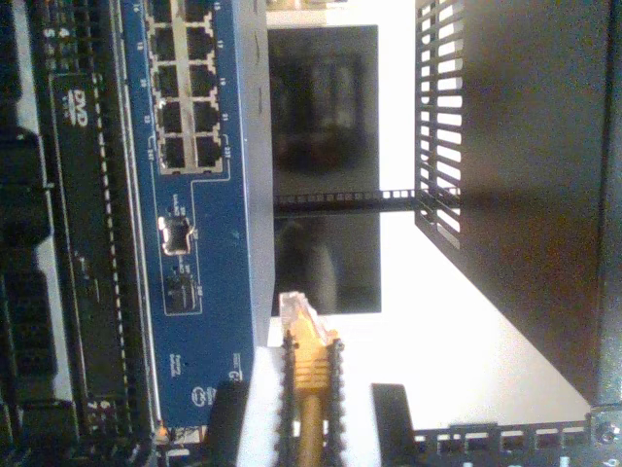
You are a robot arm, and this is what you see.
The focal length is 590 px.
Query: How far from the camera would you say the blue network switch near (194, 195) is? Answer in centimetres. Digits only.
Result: 24.6
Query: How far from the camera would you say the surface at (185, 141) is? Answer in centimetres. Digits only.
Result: 24.2
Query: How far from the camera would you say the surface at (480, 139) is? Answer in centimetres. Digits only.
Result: 42.0
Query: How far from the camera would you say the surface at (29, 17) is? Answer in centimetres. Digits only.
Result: 21.8
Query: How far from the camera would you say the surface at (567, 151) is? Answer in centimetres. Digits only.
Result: 28.5
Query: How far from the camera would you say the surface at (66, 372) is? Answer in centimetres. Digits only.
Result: 24.5
